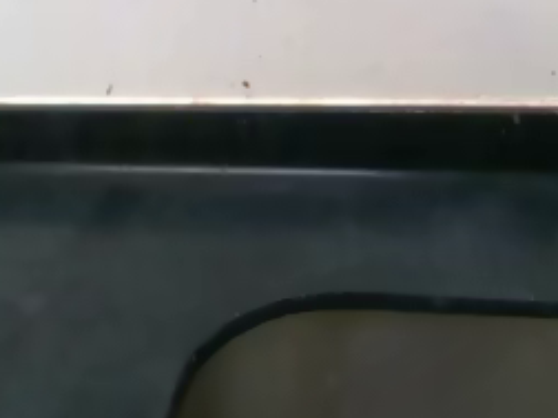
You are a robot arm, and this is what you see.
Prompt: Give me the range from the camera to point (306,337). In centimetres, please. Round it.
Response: The camera is 36 centimetres from point (306,337).

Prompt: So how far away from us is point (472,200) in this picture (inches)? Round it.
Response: Roughly 18 inches from the viewpoint.

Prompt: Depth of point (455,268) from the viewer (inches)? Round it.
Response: Somewhere near 16 inches.

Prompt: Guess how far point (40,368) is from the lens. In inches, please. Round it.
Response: Looks like 14 inches.

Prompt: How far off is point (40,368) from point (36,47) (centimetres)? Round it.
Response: ~25 centimetres

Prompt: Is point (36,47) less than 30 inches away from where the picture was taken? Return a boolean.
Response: true

